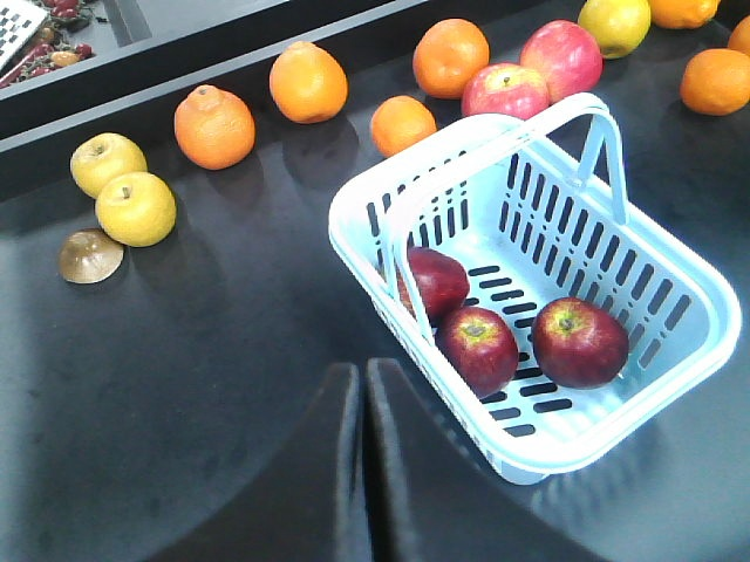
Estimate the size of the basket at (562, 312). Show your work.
Real span ≈ 27.2 cm
Opposite edges: (438, 132), (640, 424)
Span in pixels = √((640 - 438)² + (424 - 132)²) = 355 px
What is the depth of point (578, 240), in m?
0.510
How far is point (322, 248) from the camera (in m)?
0.635
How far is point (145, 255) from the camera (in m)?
0.661
